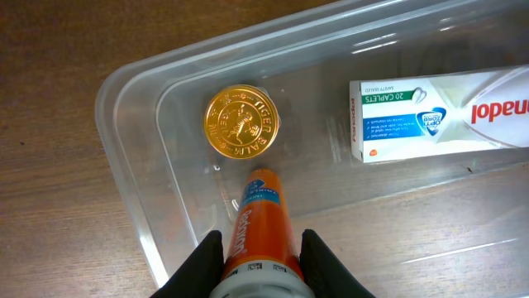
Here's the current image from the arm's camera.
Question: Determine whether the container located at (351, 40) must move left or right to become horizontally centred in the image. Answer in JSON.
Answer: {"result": "left"}

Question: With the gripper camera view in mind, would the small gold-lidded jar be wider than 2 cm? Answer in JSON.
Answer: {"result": true}

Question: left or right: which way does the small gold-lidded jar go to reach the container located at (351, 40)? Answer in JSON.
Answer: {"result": "right"}

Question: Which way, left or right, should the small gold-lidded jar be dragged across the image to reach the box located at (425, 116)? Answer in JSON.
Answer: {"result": "right"}

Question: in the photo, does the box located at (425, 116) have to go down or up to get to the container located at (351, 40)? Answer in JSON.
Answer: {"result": "up"}

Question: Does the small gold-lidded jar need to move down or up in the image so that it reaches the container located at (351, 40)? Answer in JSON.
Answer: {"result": "up"}

